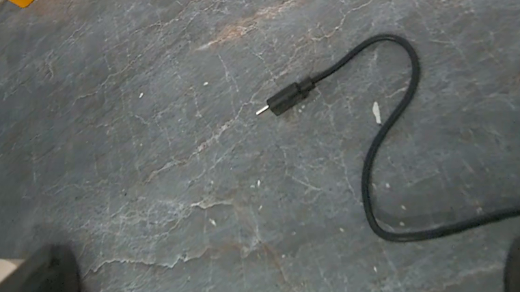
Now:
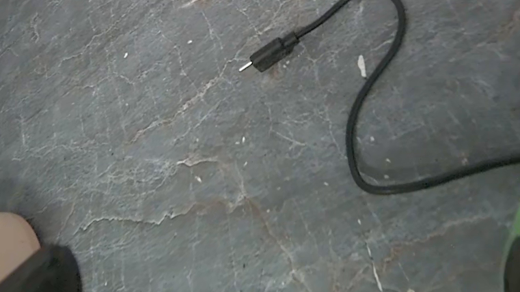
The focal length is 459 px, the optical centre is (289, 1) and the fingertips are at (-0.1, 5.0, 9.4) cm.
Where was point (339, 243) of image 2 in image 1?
[355, 290]
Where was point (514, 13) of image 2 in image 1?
out of view
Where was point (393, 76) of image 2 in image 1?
[408, 124]
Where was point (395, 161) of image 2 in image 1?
[410, 208]
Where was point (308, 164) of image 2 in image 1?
[323, 209]
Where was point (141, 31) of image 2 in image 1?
[157, 72]
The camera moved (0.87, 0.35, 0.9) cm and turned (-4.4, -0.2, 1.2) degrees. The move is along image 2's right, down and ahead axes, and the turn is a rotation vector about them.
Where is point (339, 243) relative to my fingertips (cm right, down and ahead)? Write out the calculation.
Match in image 1: (355, 290)
Lens distortion: small
Corrected for the turn = (355, 290) rotated by (4.4, 0.2, -1.2) degrees = (359, 242)
Disparity in x = 359 - 339 = 20 px
Pixels from centre = 359 - 289 = 70 px
Depth = (focal length * move right - pixels from centre * move ahead) / disparity = (459 * 0.87 - 70 * 0.9) / 20 = (399.33 - 63) / 20 = 336.33 / 20 = 16.8 cm
Right of the camera ≈ 1.8 cm
Down from the camera ≈ 8.3 cm
Offset = (right, down, depth) - fingertips = (1.8, 8.3, 16.8) - (-0.1, 5.0, 9.4) = (1.9, 3.3, 7.4) cm
Between the fingers? no
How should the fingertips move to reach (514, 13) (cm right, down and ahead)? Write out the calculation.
Match in image 1: out of view, so can't triangulate
Depth ≈ 16.9 cm
Right of the camera = (x - centre x) * depth / focal length = (514 - 289) * 16.9 / 459 = 8.3 cm
Down from the camera = (y - centre y) * depth / focal length = (13 - 1) * 16.9 / 459 = 0.4 cm
Offset = (right, down, depth) - fingertips = (8.3, 0.4, 16.9) - (-0.1, 5.0, 9.4) = (8.4, -4.6, 7.5) cm
Between the fingers? no
